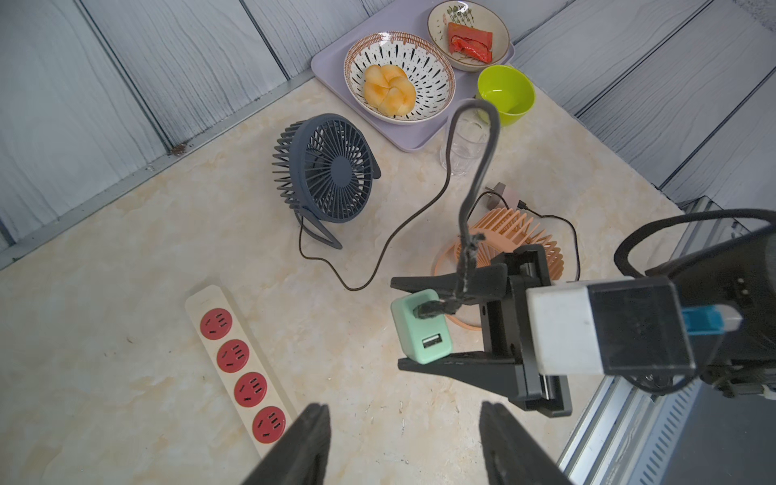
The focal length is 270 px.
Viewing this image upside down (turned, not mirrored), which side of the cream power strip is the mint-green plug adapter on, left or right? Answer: left
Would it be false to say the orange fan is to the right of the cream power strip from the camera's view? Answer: no
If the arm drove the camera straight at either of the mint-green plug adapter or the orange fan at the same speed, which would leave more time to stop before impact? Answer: the orange fan
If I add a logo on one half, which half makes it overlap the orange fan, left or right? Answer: right
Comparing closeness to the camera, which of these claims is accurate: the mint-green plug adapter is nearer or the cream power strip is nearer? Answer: the mint-green plug adapter is nearer
